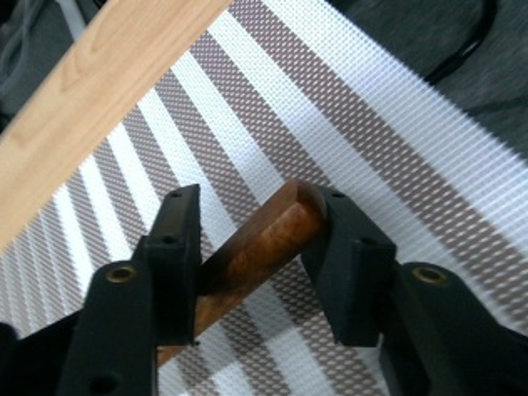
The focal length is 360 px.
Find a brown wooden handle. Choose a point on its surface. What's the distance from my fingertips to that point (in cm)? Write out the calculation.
Where the fingertips would meet: at (245, 221), depth: about 11.2 cm
Brown wooden handle: at (286, 221), depth: about 8.1 cm
Ahead = object depth - fingertip depth = 8.1 - 11.2 = -3.1 cm
Right of the fingertips: about 0.7 cm
Down from the fingertips: about -0.2 cm
Distance = sqrt(ahead^2 + right^2 + down^2) = sqrt((-3.1)^2 + 0.7^2 + (-0.2)^2) = 3.2 cm
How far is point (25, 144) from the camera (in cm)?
21.7
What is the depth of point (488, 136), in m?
0.091
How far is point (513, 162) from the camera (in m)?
0.087
